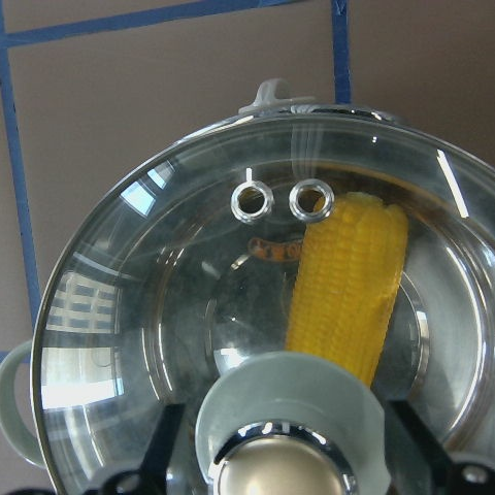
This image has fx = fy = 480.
Gripper-to-knob at [278, 475] alignment offset, please. Give it in mm. Answer in a sentence.

Getting the TCP in line with the knob at [278, 475] takes 3 millimetres left and 7 millimetres down.

